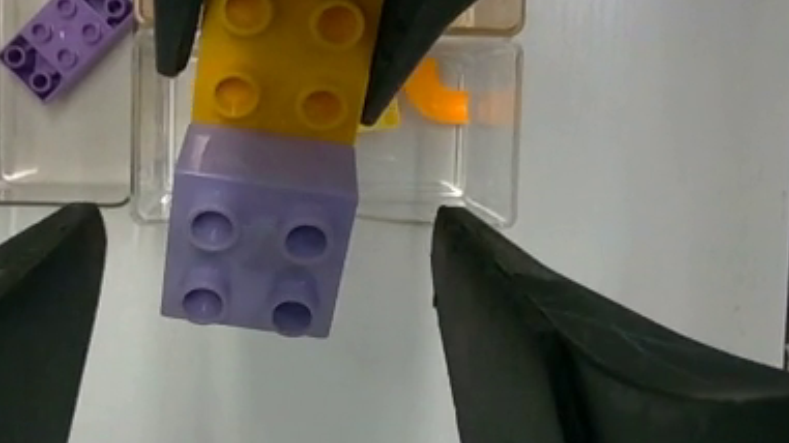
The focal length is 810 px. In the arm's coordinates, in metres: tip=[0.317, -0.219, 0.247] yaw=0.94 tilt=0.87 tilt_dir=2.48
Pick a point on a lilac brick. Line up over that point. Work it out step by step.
Lilac brick: pixel (264, 205)
Going straight down, the gripper lands at: (263, 224)
Error right in the picture ~ 0.000 m
Error up in the picture ~ 0.004 m
Picture right, in the arm's axes = (cos(yaw), sin(yaw)) = (cos(0.94), sin(0.94)) = (0.590, 0.808)
Picture up, in the arm's axes = (-sin(yaw), cos(yaw)) = (-0.808, 0.590)
Move = error right * picture right + error up * picture up = 0.000 * (0.590, 0.808) + 0.004 * (-0.808, 0.590) = (-0.003, 0.002) m
New position = tip + move = (0.317, -0.219) + (-0.003, 0.002) = (0.314, -0.217) m
Distance to move = sqrt((-0.003)**2 + 0.002**2) = 0.004 m
Lined up before the move (within 0.02 m)? 0.004 < 0.02, so yes
